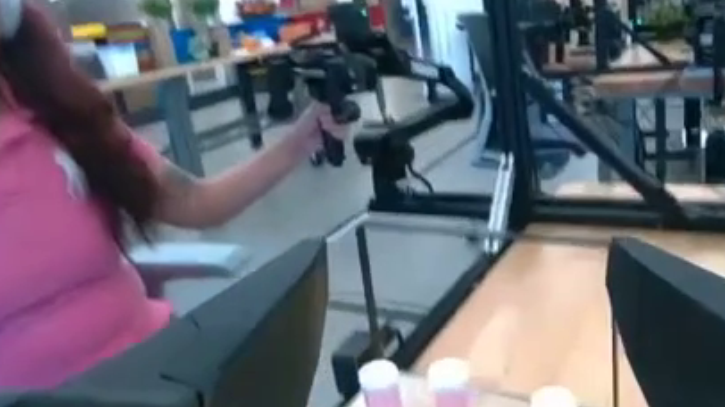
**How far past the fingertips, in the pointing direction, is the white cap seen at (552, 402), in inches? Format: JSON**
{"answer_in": 7.2}

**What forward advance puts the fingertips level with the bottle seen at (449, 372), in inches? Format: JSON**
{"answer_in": 8.7}

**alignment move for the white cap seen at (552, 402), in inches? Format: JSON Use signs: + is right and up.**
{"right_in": 2.6, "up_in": -8.1}

